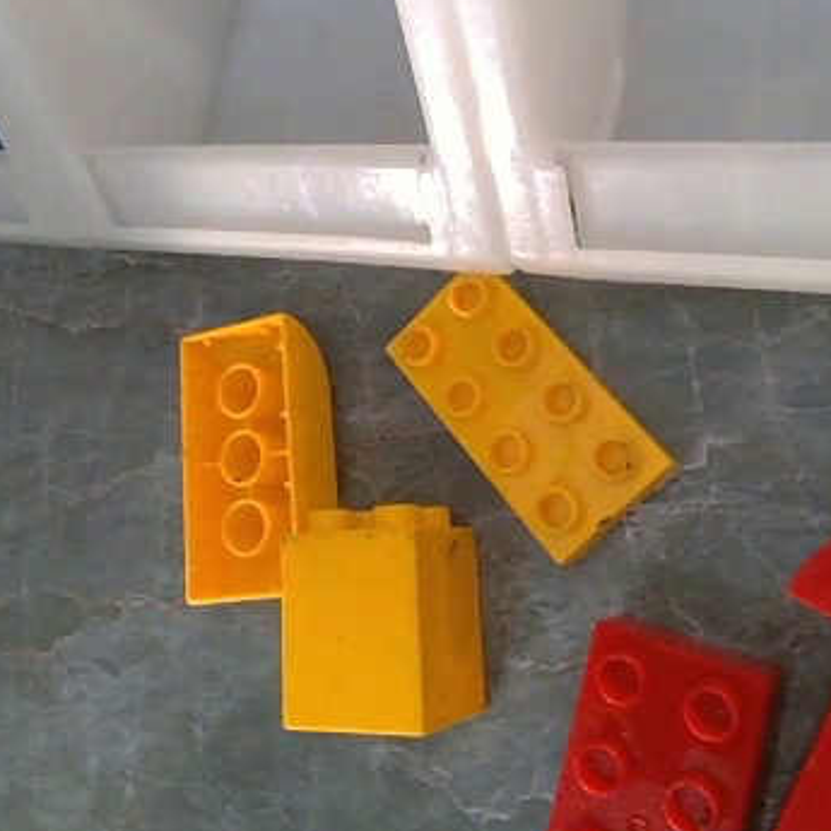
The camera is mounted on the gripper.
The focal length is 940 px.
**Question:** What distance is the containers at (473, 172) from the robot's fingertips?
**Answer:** Looks like 10.3 cm.

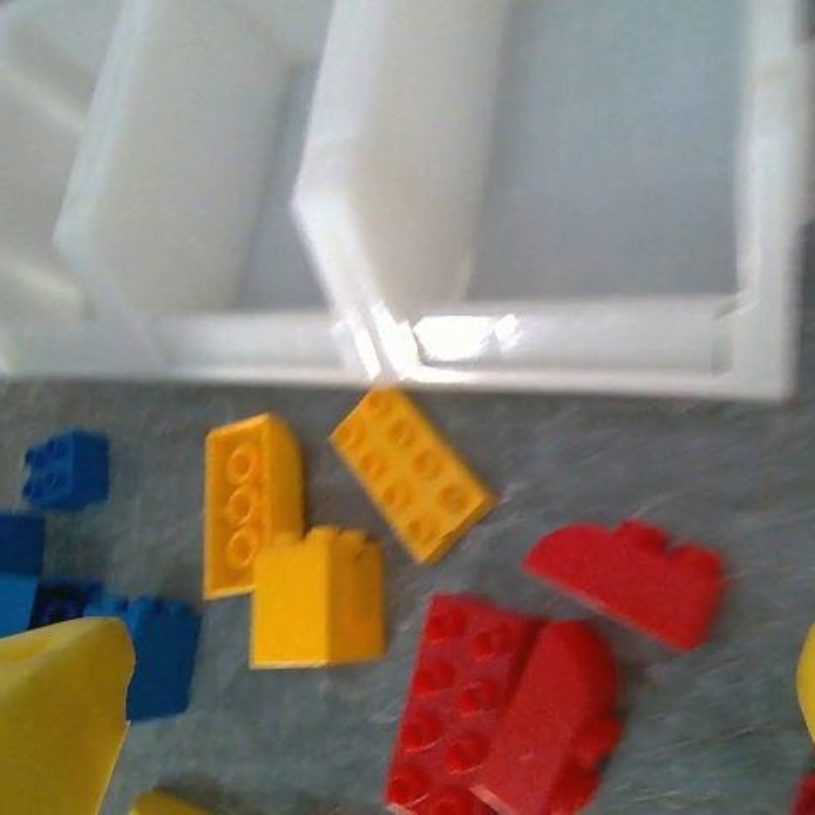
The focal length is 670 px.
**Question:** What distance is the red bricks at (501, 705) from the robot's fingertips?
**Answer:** Looks like 10.8 cm.

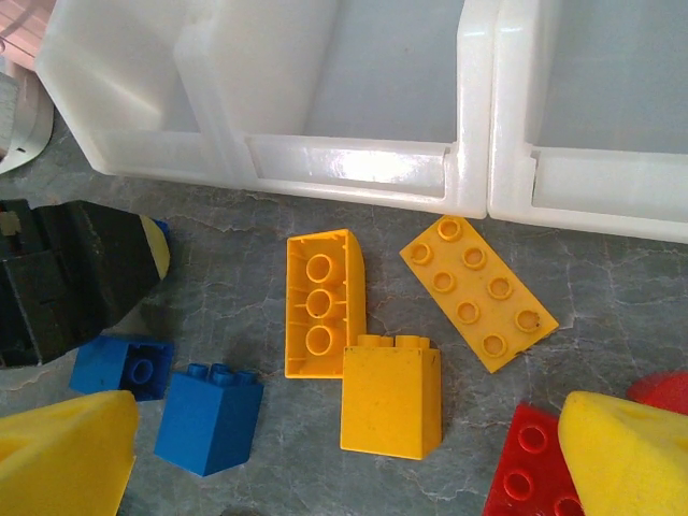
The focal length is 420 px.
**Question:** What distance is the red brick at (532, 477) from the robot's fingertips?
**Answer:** Looks like 8.6 cm.

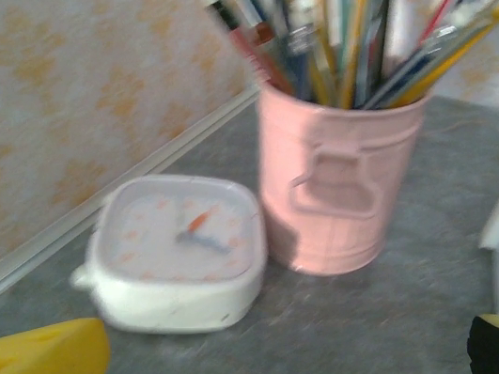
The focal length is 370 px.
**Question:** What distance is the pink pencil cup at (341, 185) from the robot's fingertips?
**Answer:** Looks like 11.2 cm.

